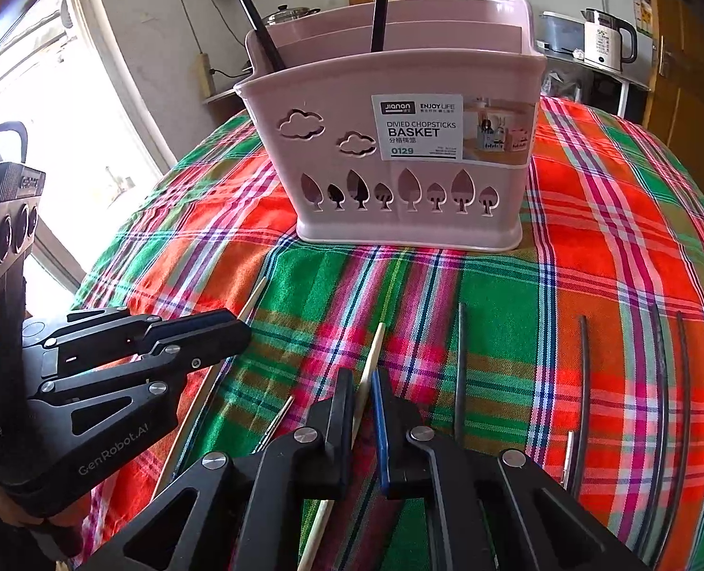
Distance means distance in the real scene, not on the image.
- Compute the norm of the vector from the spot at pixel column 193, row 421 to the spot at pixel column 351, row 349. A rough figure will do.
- 95 mm
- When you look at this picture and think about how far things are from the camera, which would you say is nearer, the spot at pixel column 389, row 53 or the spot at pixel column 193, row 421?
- The spot at pixel column 389, row 53
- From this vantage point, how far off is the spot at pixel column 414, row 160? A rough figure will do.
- 130 mm
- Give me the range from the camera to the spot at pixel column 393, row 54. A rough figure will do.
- 89 mm
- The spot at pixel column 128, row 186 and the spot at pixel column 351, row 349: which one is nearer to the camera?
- The spot at pixel column 351, row 349
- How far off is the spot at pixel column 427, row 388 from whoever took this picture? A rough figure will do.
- 118 mm
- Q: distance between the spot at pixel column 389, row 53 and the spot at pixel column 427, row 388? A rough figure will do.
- 139 mm
